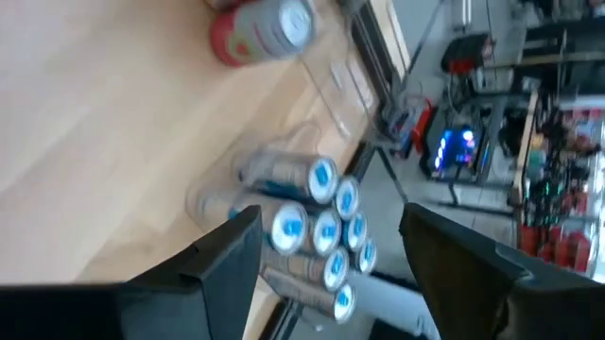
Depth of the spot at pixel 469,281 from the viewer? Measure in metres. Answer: The camera is 0.07 metres from the spot at pixel 469,281.
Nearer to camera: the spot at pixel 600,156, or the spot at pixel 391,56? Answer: The spot at pixel 391,56 is in front.
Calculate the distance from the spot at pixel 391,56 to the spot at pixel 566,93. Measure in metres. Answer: Just about 3.22 metres.
